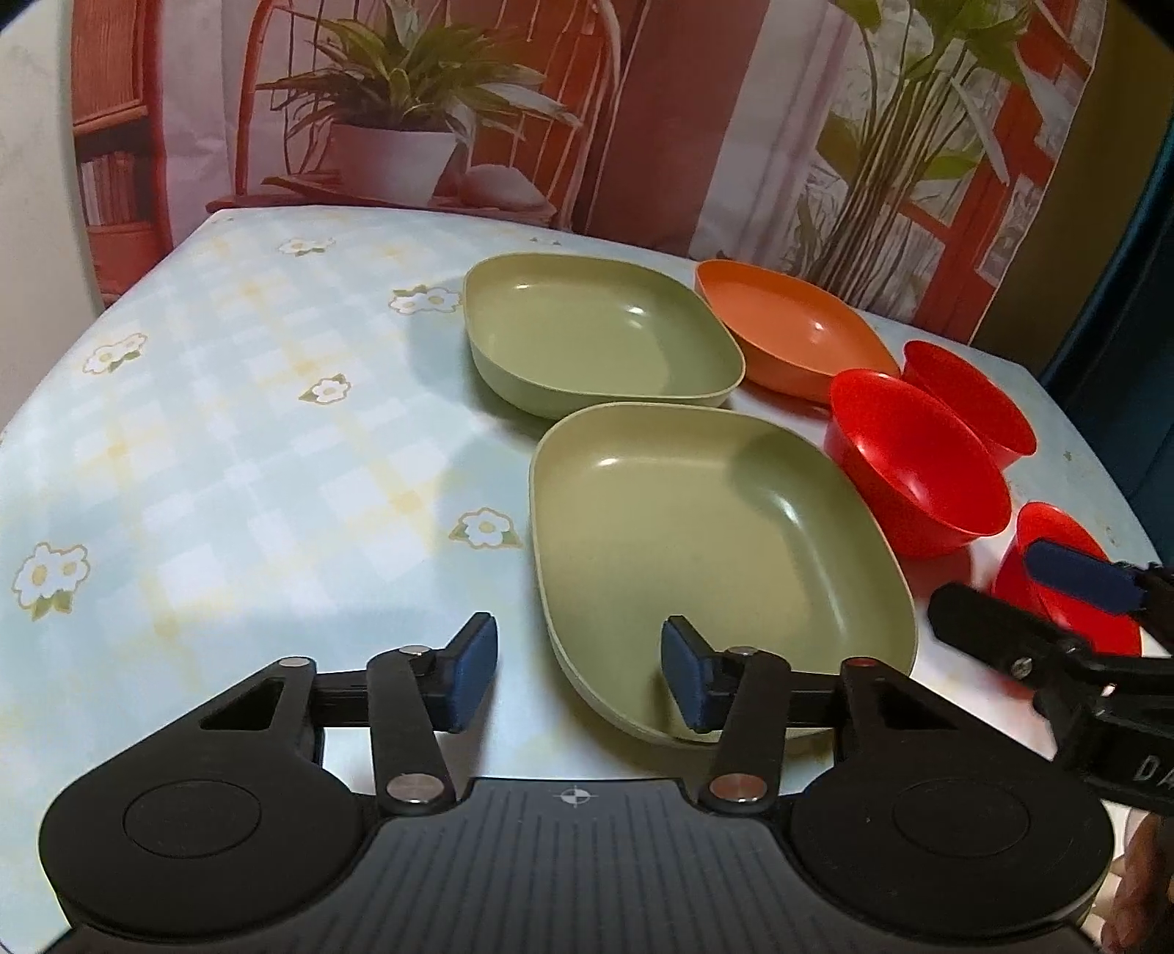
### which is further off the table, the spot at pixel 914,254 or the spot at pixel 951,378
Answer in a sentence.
The spot at pixel 914,254 is higher.

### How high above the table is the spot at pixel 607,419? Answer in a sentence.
It's 2.7cm up.

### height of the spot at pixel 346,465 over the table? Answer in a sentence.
It's 0.0cm up.

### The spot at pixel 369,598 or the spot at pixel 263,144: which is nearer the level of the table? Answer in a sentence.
It's the spot at pixel 369,598.

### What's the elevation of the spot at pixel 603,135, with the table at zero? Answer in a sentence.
It's 7.6cm up.

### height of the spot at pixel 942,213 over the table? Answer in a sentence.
It's 12.4cm up.

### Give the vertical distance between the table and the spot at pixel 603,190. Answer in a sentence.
Its height is 1.5cm.

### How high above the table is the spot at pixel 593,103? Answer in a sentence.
Its height is 10.9cm.

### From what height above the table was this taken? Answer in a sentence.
It's 17.5cm up.

